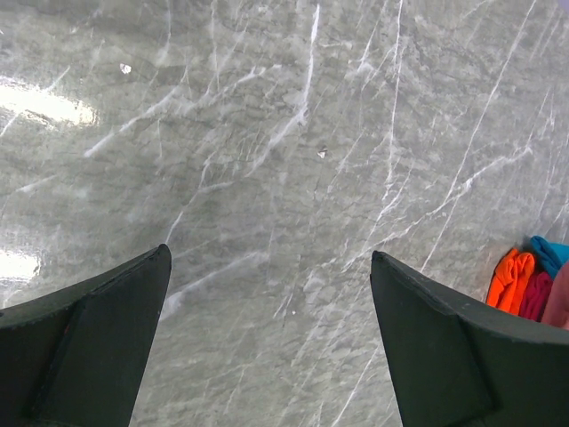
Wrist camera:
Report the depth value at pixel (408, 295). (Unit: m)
0.105
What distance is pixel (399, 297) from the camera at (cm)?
11.2
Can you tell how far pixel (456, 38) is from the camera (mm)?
388
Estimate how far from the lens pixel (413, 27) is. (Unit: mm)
356
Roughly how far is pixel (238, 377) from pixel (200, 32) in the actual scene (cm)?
30.1
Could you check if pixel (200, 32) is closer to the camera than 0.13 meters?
No
